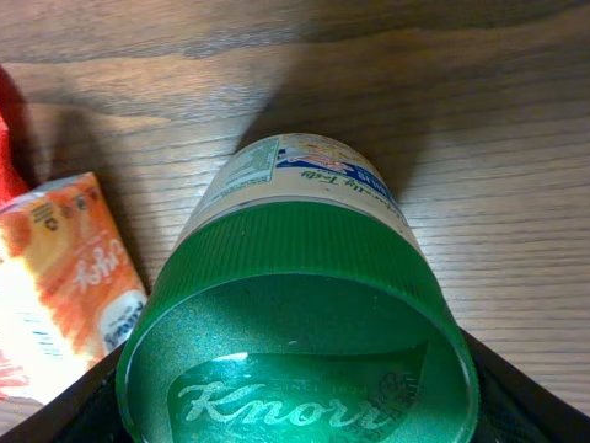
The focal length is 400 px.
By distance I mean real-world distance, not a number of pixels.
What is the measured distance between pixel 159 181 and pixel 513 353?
158mm

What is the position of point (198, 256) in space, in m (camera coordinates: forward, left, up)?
(0.071, 0.017, -0.006)

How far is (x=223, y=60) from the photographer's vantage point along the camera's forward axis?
0.434 feet

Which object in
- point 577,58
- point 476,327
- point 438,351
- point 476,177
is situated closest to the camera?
point 438,351

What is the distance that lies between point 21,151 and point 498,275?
197mm

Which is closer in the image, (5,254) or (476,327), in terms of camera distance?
(5,254)

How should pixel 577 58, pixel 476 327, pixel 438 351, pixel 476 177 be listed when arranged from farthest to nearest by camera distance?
pixel 476 327 > pixel 476 177 > pixel 577 58 > pixel 438 351

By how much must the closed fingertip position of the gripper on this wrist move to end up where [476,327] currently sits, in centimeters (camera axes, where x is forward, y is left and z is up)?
(6.5, -7.5, -0.8)

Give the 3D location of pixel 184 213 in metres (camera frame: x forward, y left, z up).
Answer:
(0.162, 0.045, 0.003)

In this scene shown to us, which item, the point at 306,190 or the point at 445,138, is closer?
the point at 306,190

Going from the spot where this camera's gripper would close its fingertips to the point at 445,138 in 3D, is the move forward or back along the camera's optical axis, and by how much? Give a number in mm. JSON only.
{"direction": "forward", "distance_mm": 35}

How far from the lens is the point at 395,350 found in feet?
0.218

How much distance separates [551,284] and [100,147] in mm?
179

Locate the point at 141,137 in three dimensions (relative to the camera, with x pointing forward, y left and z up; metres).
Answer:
(0.150, 0.059, 0.032)

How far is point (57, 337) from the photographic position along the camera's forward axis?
0.134 m

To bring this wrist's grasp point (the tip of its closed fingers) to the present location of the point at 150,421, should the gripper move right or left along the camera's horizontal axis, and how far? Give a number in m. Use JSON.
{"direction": "left", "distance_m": 0.024}

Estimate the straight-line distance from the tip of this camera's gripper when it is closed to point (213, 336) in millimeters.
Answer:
35

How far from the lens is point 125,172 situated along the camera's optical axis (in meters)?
0.159

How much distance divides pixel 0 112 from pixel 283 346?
16.2 cm

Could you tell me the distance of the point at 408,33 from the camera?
119 millimetres

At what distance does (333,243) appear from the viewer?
0.221ft

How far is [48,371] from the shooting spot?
0.467 feet

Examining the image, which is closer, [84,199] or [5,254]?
[5,254]

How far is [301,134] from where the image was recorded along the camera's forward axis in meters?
0.131

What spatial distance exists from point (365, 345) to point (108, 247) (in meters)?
0.125

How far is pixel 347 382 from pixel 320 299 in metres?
0.018

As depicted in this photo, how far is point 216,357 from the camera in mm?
67
